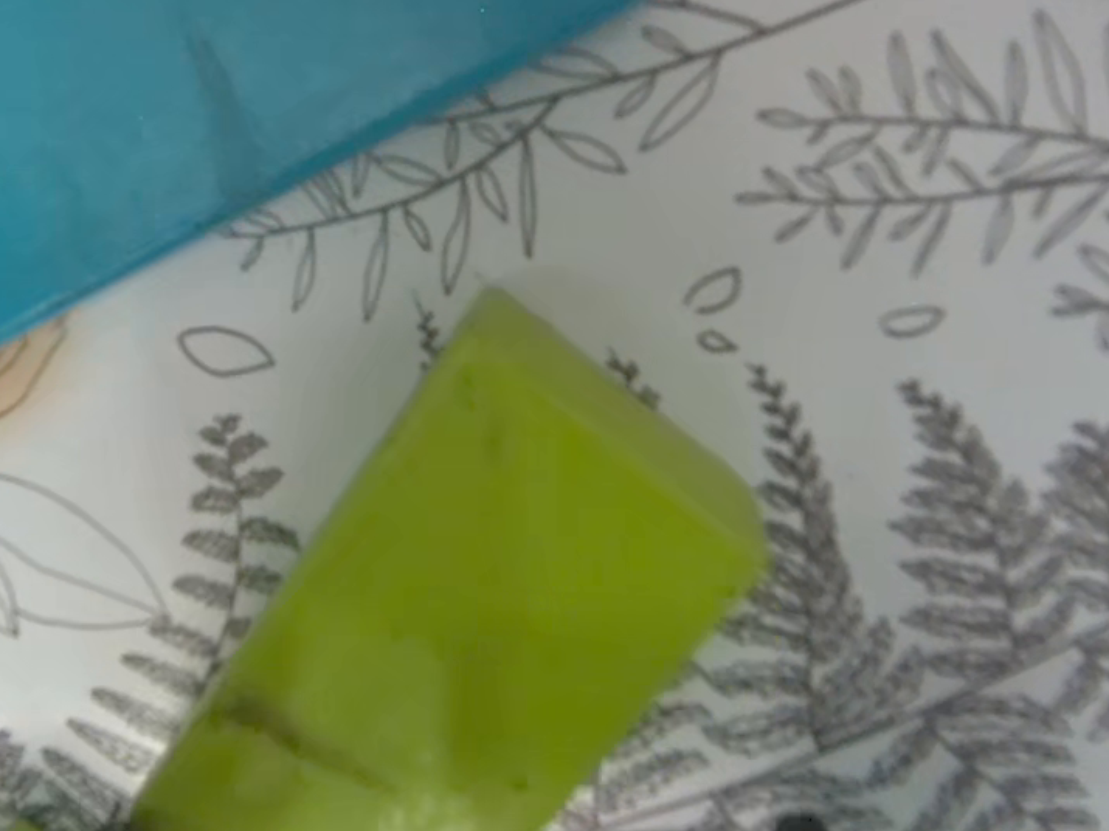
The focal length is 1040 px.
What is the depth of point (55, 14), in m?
0.082
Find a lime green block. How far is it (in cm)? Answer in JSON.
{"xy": [537, 551], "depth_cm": 8.5}
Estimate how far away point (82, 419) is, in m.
0.105
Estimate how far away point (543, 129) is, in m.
0.092
